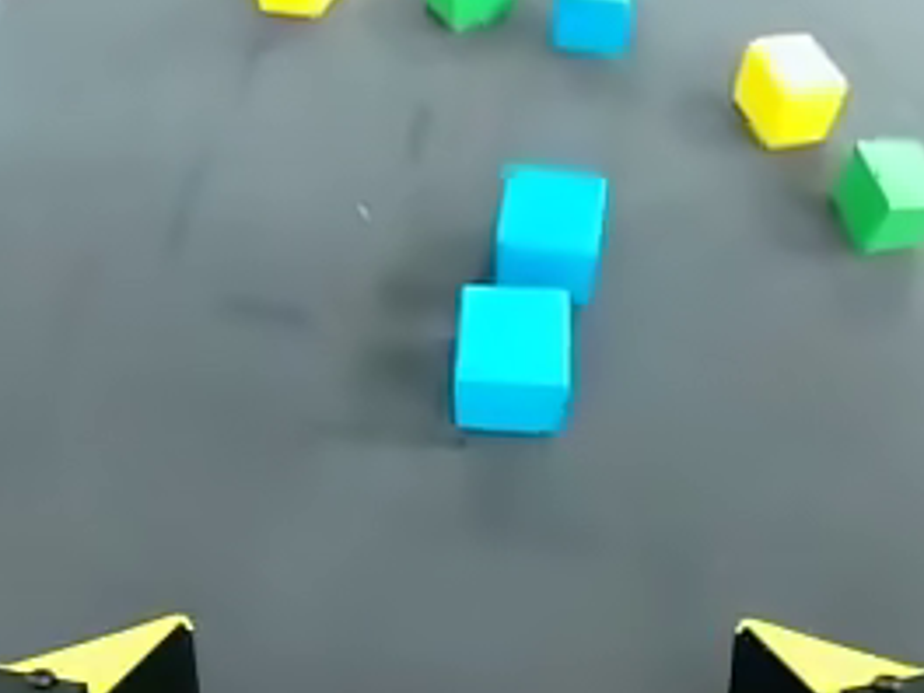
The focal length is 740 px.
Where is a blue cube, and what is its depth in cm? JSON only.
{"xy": [516, 330], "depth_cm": 19.7}
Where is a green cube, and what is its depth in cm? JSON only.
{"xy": [890, 197], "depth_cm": 21.6}
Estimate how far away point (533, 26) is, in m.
0.30
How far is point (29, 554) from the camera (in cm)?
19.9
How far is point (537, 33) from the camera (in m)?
0.30
